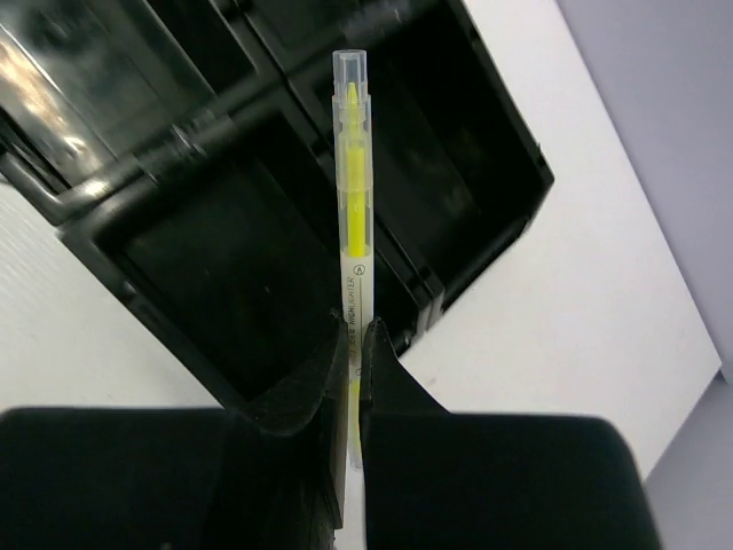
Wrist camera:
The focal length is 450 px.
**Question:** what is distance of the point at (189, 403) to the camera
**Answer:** 27.7 centimetres.

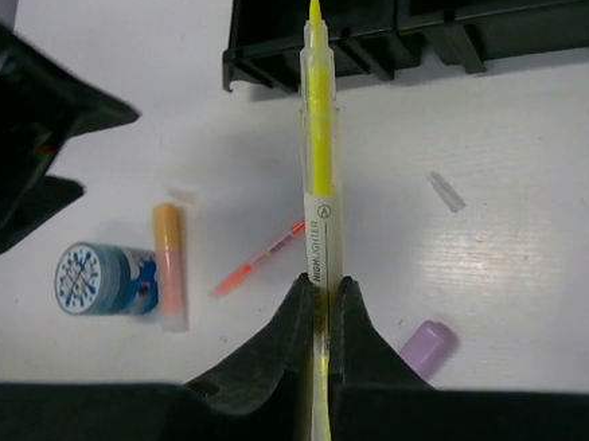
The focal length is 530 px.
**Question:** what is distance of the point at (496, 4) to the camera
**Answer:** 29.4 centimetres.

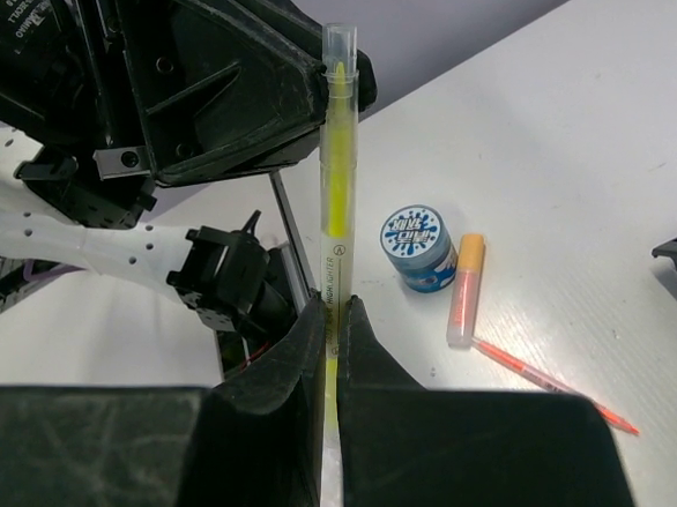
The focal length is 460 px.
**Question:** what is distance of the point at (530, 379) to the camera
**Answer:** 38.2 centimetres.

